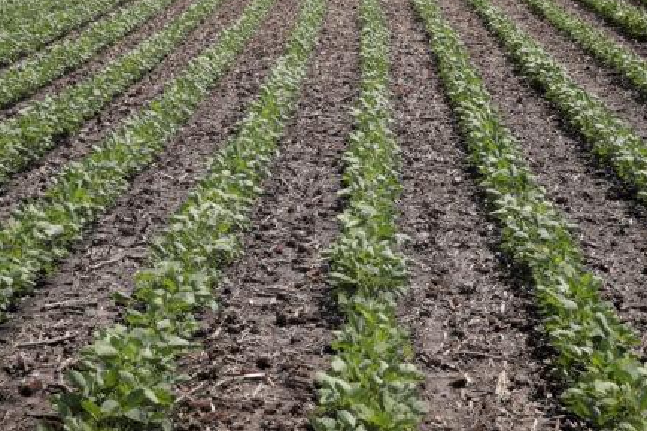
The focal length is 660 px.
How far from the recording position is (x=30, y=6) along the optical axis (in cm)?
1924

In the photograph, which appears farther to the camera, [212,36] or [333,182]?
[212,36]

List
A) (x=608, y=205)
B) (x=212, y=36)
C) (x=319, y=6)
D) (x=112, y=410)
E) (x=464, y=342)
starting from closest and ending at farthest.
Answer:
(x=112, y=410) < (x=464, y=342) < (x=608, y=205) < (x=212, y=36) < (x=319, y=6)

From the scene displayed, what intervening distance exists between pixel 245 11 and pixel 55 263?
14276 mm

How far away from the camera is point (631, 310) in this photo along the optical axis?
5.73m

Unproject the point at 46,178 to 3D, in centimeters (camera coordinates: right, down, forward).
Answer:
(-345, -47, 828)

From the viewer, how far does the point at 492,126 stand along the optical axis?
9142 mm

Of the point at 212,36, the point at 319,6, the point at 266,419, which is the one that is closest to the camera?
the point at 266,419

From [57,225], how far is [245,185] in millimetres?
2098

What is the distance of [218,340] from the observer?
17.2 feet

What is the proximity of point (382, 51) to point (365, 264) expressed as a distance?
957 cm

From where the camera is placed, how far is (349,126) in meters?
10.4

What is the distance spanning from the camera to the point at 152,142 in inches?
352

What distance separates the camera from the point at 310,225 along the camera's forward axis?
722cm

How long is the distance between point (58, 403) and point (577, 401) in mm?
3115

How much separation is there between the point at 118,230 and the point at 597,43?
12116 mm

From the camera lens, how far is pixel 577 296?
16.8 feet

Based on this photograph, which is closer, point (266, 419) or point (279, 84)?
point (266, 419)

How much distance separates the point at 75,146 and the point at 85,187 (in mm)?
2384

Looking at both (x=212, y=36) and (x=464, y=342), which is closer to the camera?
(x=464, y=342)

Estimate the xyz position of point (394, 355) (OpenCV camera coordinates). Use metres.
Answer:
(0.48, 0.94, 4.50)

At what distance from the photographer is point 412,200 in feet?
25.8

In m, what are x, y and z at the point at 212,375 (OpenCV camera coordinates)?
(-0.79, 1.14, 4.80)
